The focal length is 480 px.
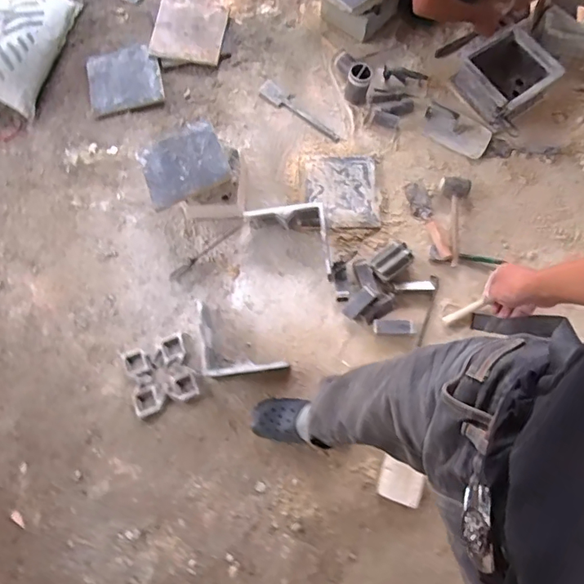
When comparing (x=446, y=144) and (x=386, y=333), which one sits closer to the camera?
(x=386, y=333)

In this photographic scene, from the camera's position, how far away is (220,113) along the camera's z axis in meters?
1.591

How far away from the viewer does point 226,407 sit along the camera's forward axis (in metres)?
1.381

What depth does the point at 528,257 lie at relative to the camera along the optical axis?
1.497 m

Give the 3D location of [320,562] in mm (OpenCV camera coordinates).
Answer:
(76, 716, 1278)

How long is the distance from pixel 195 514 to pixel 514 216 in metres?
1.315

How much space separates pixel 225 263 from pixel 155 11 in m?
0.988

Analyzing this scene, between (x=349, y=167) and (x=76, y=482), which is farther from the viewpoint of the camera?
(x=349, y=167)

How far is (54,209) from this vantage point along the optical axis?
5.057 feet

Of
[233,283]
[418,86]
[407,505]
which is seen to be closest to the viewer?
[407,505]

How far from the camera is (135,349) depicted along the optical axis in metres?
1.408

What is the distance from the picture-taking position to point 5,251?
4.995 ft

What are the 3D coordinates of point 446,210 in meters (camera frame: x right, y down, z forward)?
(0.487, -0.258, 1.504)

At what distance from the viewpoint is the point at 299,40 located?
5.454ft

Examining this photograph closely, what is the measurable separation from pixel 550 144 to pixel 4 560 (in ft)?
6.729

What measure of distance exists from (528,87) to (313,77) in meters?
0.718

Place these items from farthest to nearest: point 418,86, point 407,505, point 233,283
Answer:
point 418,86, point 233,283, point 407,505

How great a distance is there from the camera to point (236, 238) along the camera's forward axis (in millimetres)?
1481

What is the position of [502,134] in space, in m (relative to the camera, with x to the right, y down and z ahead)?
(0.687, -0.514, 1.551)

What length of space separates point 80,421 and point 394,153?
126.0 centimetres

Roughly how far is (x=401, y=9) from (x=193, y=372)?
1502 mm

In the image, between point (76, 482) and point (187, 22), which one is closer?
point (76, 482)

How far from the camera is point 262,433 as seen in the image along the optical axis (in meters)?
1.297
